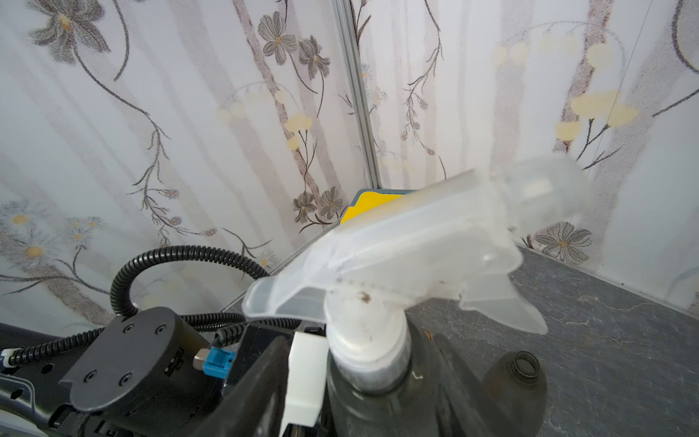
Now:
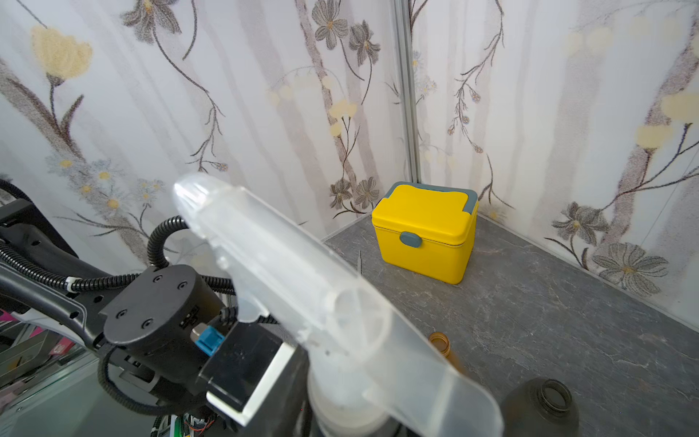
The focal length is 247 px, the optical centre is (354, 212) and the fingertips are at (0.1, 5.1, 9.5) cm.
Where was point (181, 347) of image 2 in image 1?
[168, 397]
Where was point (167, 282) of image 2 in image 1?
[141, 330]
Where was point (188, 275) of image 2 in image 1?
[165, 316]
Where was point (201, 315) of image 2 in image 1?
[186, 357]
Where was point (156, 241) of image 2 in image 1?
[119, 287]
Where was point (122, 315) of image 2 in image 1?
[91, 377]
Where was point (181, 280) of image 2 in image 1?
[158, 324]
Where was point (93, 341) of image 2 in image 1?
[48, 419]
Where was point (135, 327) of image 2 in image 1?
[112, 387]
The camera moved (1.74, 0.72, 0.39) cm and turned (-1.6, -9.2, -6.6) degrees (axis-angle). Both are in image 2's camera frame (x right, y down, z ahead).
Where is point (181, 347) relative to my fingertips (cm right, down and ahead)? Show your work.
Same point in image 1: (168, 397)
Lens distortion: small
With the camera's turn undone = (168, 397) rotated by (1.6, 9.2, 6.6) degrees = (210, 351)
Disparity in x = 210 - 181 = 29 px
Pixels from centre = 210 - 354 = -144 px
Depth = (focal length × move right - pixels from centre × move ahead) / disparity = (247 × 1.74 - (-144) × 0.39) / 29 = (429.78 - (-56.16)) / 29 = 485.94 / 29 = 16.8 cm
Right of the camera ≈ -11.8 cm
Down from the camera ≈ 8.6 cm
From the fingertips = (right, down, depth) - fingertips = (-11.8, 8.6, 16.8) - (0.1, 5.1, 9.5) = (-11.9, 3.5, 7.3) cm
Would the fingertips close on that exact spot? no
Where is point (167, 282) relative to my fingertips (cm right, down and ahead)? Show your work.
Same point in image 1: (141, 330)
Lens distortion: small
With the camera's turn undone = (141, 330) rotated by (1.6, 9.2, 6.6) degrees = (194, 289)
Disparity in x = 194 - 167 = 27 px
Pixels from centre = 194 - 354 = -160 px
Depth = (focal length × move right - pixels from centre × move ahead) / disparity = (247 × 1.74 - (-160) × 0.39) / 27 = (429.78 - (-62.4)) / 27 = 492.18 / 27 = 18.2 cm
Right of the camera ≈ -13.8 cm
Down from the camera ≈ 4.8 cm
From the fingertips = (right, down, depth) - fingertips = (-13.8, 4.8, 18.2) - (0.1, 5.1, 9.5) = (-13.9, -0.3, 8.7) cm
Would the fingertips close on that exact spot? no
